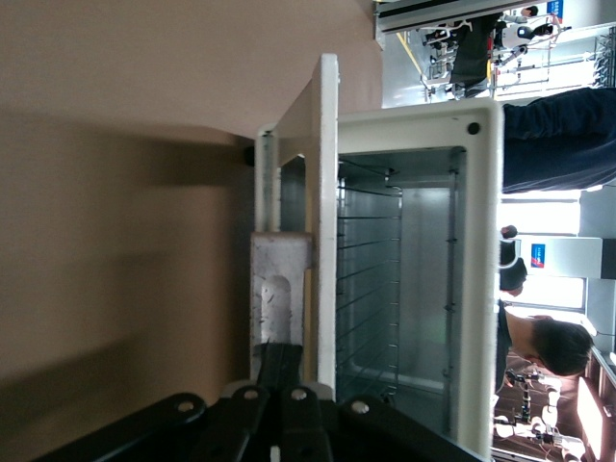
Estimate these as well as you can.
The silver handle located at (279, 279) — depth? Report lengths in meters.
around 0.159 m
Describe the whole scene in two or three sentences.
A black gripper reaches toward the silver handle on the partly open door of a small white oven-like appliance with a wire rack inside. The appliance sits on a plain brown surface, and the view is turned on its side. Behind it are people and robotic equipment in a bright room with windows.
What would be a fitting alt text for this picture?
A black gripper at the handle of a partly open white appliance, seen sideways in a busy workspace.
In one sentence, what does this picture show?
It shows a sideways view of a robot-style gripper at the door of a small white appliance with a wire rack inside, with people in the background.
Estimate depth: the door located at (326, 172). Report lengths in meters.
around 0.150 m
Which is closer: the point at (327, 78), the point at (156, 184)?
the point at (327, 78)
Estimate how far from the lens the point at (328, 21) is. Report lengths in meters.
around 0.490 m
